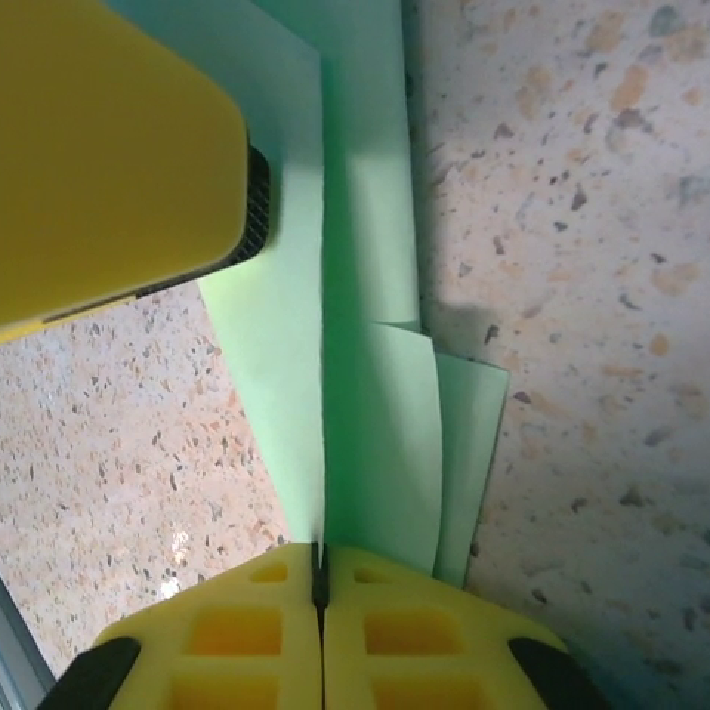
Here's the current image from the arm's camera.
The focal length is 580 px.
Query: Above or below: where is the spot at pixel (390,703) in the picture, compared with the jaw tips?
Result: below
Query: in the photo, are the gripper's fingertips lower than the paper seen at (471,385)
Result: yes
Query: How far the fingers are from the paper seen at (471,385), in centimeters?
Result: 4.0 cm
